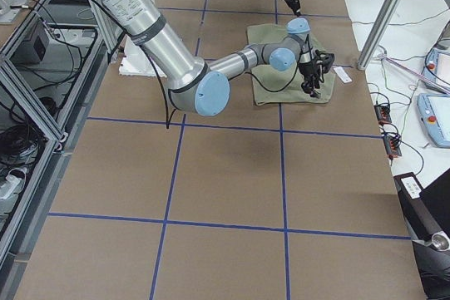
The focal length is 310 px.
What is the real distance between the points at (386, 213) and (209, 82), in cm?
75.5
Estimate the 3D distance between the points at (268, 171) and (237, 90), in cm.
41.6
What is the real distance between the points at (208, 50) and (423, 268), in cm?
122.8
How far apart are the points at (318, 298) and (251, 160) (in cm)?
49.1
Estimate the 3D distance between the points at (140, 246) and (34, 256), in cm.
32.6
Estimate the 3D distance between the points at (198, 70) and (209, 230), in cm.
53.2
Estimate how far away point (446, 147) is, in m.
1.307
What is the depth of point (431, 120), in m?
1.349
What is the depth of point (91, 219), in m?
1.025
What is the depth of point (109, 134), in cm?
122.1
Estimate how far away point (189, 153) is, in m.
1.172
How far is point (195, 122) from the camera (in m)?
1.257
